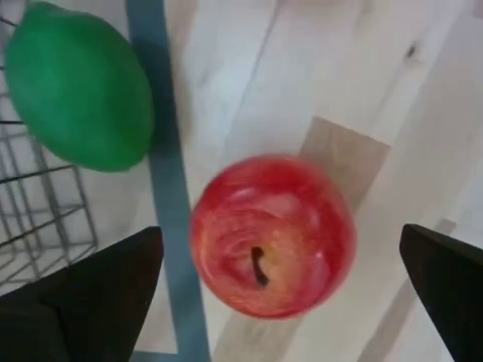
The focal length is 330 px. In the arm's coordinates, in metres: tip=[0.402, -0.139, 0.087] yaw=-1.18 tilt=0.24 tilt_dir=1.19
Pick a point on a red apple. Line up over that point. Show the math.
Red apple: pixel (272, 236)
Where the gripper would land: (287, 219)
Error right in the image: about -0.006 m
Error up in the image: about -0.008 m
Image right, in the arm's axes = (cos(yaw), sin(yaw)) = (cos(-1.18), sin(-1.18)) = (0.381, -0.925)
Image up, in the arm's axes = (-sin(yaw), cos(yaw)) = (0.925, 0.381)
Move = error right * image right + error up * image up = -0.006 * (0.381, -0.925) + (-0.008) * (0.925, 0.381) = (-0.010, 0.003) m
Target = tip + move = (0.402, -0.139) + (-0.010, 0.003) = (0.392, -0.136) m
Length of the move = sqrt((-0.010)^2 + 0.003^2) = 0.010 m
Lined up before moving (within 0.02 m)? 0.010 < 0.02, so yes
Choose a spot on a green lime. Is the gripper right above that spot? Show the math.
Green lime: pixel (78, 85)
Where the gripper would land: (287, 219)
Error right in the image: about -0.095 m
Error up in the image: about 0.056 m
Image right, in the arm's axes = (cos(yaw), sin(yaw)) = (cos(-1.18), sin(-1.18)) = (0.381, -0.925)
Image up, in the arm's axes = (-sin(yaw), cos(yaw)) = (0.925, 0.381)
Move = error right * image right + error up * image up = -0.095 * (0.381, -0.925) + 0.056 * (0.925, 0.381) = (0.016, 0.109) m
Target = tip + move = (0.402, -0.139) + (0.016, 0.109) = (0.418, -0.030) m
Length of the move = sqrt(0.016^2 + 0.109^2) = 0.110 m
Lined up (within 0.02 m)? 0.110 >= 0.02, so no
